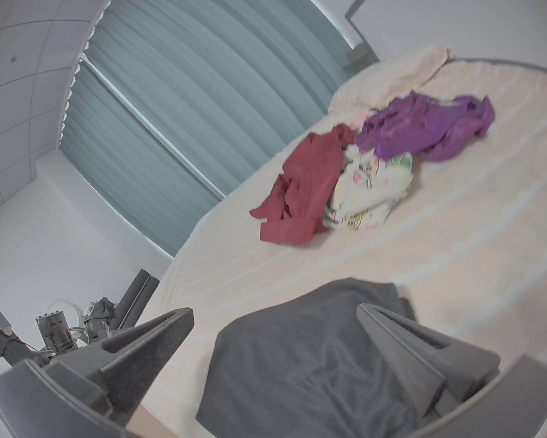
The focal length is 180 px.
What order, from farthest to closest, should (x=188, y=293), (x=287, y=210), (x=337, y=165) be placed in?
(x=188, y=293), (x=287, y=210), (x=337, y=165)

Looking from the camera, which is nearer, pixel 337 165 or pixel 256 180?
pixel 337 165

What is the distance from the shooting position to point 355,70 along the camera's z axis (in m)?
1.083

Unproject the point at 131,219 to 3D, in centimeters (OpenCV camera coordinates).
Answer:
(-207.4, 0.5, 219.5)

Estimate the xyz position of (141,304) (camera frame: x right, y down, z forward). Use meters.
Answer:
(-1.731, 1.124, 1.876)

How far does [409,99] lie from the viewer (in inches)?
11.15

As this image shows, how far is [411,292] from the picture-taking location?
165mm

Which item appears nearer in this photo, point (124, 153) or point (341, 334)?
point (341, 334)

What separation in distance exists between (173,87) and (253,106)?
77.0 centimetres

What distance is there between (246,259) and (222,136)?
138.6 cm

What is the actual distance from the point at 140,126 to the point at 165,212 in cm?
108.6

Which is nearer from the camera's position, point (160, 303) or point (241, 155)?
point (160, 303)

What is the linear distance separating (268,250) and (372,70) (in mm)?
1042

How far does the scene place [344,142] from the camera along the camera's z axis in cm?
39.3

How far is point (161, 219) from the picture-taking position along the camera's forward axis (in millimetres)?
2157

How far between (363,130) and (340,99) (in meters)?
0.713

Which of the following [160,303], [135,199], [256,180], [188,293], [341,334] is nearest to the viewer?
[341,334]

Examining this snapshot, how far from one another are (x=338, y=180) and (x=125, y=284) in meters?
3.070

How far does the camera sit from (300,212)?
312 mm

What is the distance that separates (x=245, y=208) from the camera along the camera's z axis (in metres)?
0.858

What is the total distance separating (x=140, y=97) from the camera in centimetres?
126.9

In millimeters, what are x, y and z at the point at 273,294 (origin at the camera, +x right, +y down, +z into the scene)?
(1, 144, 328)

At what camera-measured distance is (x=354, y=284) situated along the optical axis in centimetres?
20.0
